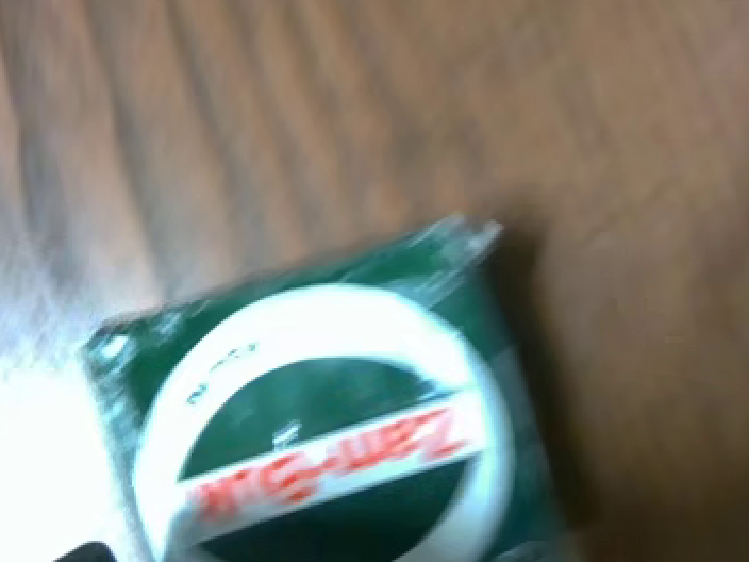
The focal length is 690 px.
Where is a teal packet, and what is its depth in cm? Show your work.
Position in the image: (328, 448)
Opposite edges: (132, 522), (529, 400)
Size in the image = sqrt((529 - 132)^2 + (522 - 400)^2) = 415 px
Actual size ≈ 6.5 cm
Distance = focal length * actual size / size in the image = 690 * 6.5 / 415 = 10.8 cm
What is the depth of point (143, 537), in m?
0.109
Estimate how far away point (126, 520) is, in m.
0.131
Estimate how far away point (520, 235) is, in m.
0.136
